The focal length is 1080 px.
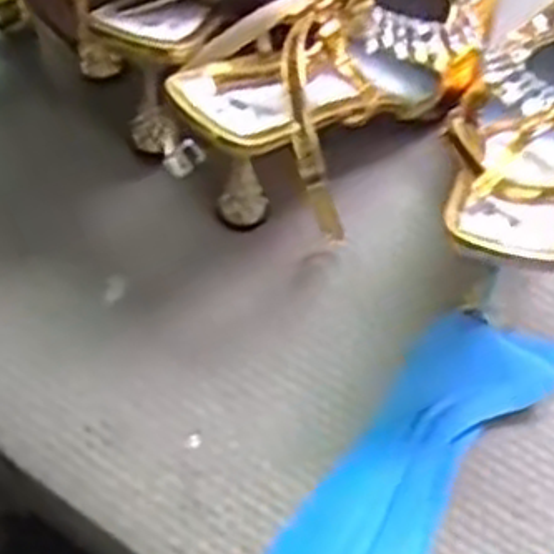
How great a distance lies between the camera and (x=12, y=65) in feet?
2.020

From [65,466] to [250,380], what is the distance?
0.306ft

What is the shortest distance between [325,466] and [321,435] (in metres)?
0.016

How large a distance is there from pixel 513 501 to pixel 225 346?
151mm

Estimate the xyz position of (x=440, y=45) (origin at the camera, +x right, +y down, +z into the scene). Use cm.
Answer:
(8.2, -11.4, 56.2)

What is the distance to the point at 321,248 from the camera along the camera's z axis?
538 millimetres

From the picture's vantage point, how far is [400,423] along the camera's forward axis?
475 mm

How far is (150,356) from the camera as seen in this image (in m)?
0.510

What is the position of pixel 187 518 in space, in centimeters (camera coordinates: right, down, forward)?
(-3.9, 10.5, 46.4)

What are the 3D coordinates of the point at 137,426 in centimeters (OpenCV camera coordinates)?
(-6.4, 6.8, 48.8)

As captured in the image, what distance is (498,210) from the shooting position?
1.490 ft

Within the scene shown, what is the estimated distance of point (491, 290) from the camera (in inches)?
19.75

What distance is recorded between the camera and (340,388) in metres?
0.500

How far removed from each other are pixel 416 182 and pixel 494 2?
0.399ft

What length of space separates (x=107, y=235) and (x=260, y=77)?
119 millimetres

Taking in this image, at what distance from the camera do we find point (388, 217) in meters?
0.550

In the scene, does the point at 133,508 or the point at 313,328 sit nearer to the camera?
the point at 133,508

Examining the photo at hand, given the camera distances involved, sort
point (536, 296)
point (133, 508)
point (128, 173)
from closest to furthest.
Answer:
point (133, 508)
point (536, 296)
point (128, 173)

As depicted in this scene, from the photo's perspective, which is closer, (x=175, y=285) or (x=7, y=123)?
(x=175, y=285)

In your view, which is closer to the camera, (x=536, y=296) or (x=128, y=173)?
(x=536, y=296)

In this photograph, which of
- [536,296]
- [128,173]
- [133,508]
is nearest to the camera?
[133,508]

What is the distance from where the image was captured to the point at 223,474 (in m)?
0.476

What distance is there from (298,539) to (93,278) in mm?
173
